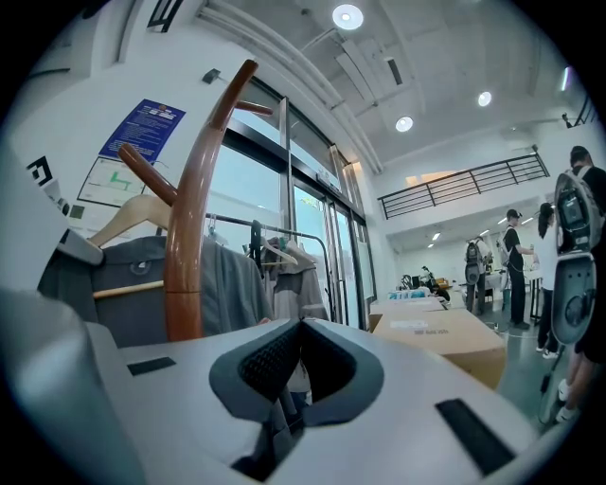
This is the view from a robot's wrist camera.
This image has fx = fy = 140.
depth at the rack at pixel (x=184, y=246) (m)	0.10
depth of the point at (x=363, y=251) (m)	3.03
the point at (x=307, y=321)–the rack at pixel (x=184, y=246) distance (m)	0.12
